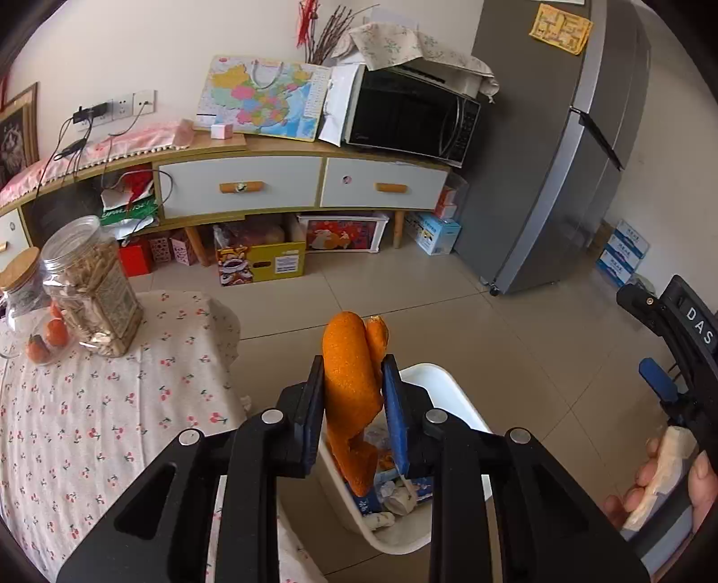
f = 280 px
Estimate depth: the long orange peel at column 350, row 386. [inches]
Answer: 3.9 in or so.
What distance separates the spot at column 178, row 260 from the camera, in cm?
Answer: The spot at column 178, row 260 sits about 83.3 cm away.
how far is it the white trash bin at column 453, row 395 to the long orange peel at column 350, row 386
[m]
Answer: My estimate is 0.336 m.
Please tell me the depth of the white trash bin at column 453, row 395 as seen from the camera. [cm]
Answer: Around 37.8 cm.
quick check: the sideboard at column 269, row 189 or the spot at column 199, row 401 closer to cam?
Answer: It's the spot at column 199, row 401.
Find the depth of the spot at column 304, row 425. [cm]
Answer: Depth: 7.6 cm.
